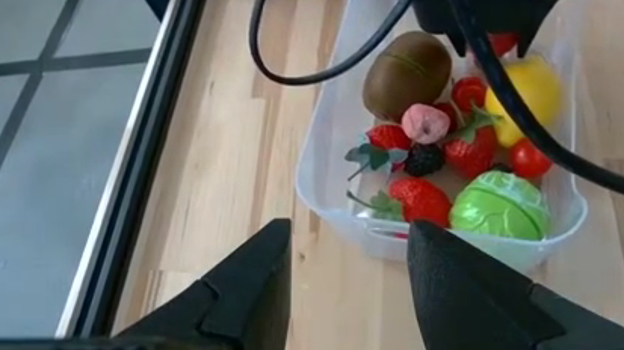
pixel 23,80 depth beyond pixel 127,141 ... 1.573 meters
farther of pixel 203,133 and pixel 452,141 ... pixel 203,133
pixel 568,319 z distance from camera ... 0.065 meters
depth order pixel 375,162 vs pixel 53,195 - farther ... pixel 53,195
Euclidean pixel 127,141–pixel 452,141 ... 0.253 meters
